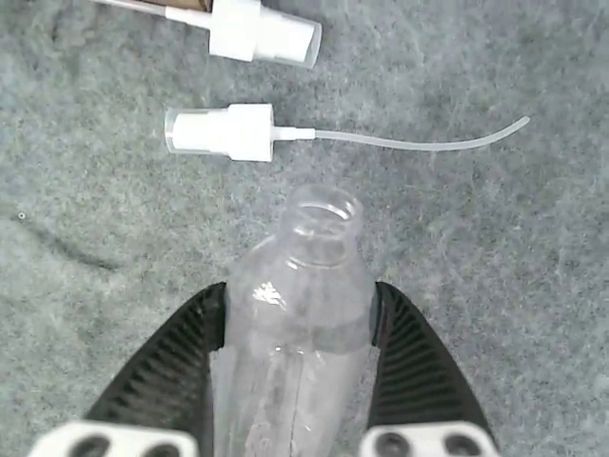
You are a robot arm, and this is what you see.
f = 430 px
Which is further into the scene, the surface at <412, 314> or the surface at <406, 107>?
surface at <406, 107>
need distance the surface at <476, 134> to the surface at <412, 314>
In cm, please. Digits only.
11.6
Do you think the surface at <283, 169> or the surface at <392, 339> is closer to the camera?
surface at <392, 339>
